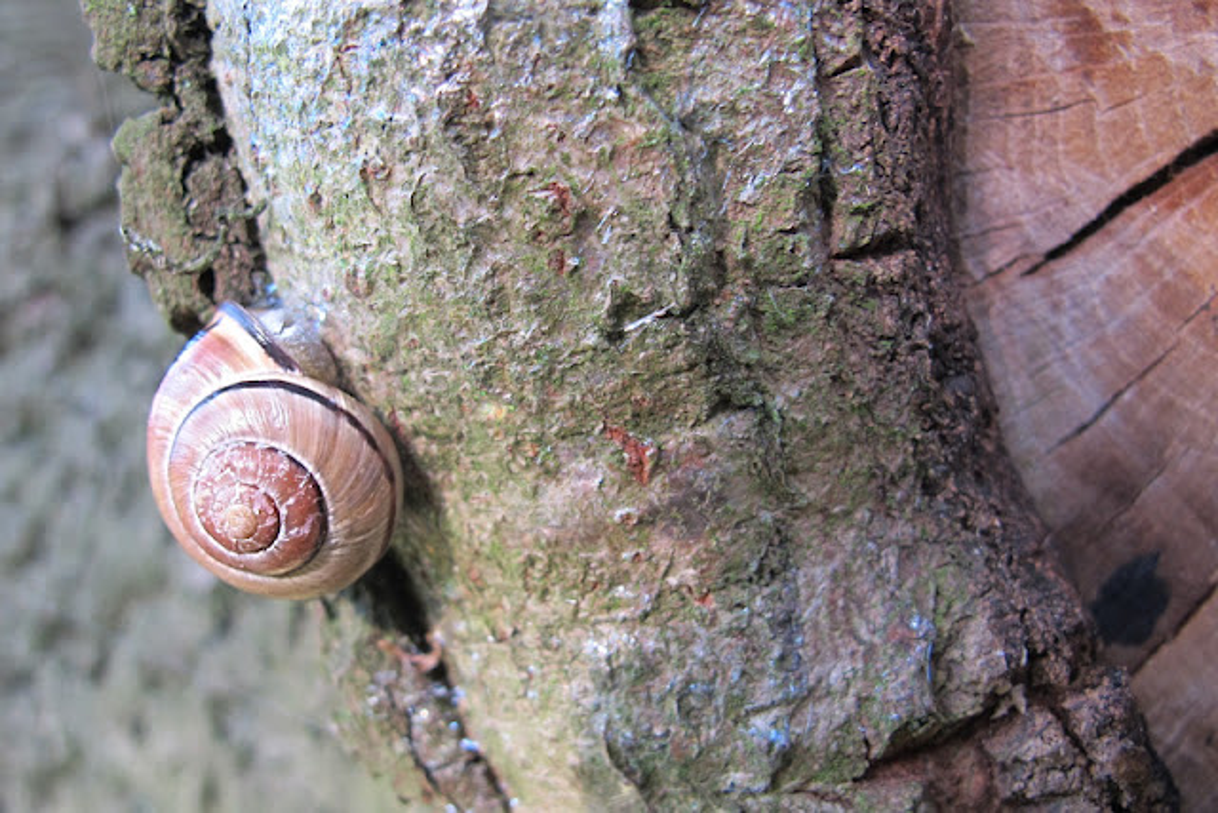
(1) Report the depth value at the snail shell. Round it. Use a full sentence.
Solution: Measured from the camera, the snail shell is 8 cm away.
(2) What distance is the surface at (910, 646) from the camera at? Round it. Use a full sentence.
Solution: Along the camera's viewing axis, the surface at (910, 646) is 8 cm out.
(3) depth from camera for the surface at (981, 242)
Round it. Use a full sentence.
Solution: From the look of it, the surface at (981, 242) is 9 cm from the camera.
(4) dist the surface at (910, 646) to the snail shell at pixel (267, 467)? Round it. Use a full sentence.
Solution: Going straight from the surface at (910, 646) to the snail shell at pixel (267, 467) covers 5 cm.
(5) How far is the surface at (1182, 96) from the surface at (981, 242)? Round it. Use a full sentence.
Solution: A straight line from the surface at (1182, 96) to the surface at (981, 242) would be 2 cm long.
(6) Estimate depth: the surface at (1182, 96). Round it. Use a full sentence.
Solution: The distance from the camera to the surface at (1182, 96) comes out to 9 cm.
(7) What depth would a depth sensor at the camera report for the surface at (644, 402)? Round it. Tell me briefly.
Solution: The surface at (644, 402) sits 8 cm from the camera.
